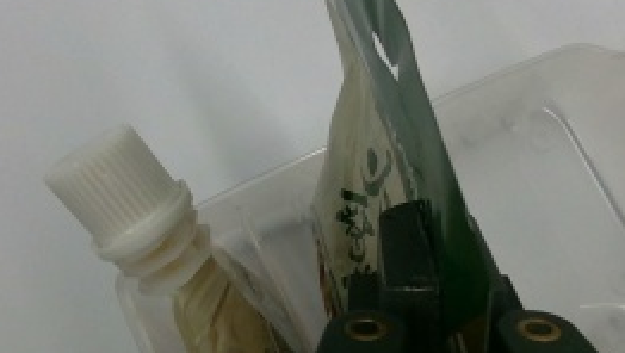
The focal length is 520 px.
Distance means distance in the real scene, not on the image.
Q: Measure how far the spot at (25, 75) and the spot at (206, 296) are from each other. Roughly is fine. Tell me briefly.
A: Estimated: 22 cm.
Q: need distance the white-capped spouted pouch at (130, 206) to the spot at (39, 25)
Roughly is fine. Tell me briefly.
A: approx 23 cm
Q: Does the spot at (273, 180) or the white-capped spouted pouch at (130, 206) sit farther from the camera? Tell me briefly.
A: The spot at (273, 180) is deeper.
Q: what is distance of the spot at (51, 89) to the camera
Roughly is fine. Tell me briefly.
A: I'd estimate 27 cm.
